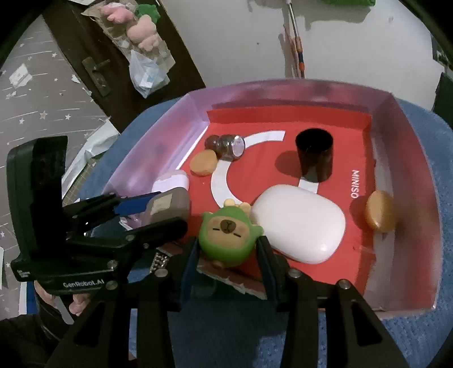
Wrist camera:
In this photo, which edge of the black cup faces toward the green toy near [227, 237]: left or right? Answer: left
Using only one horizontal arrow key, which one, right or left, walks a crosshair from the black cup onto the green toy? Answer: left
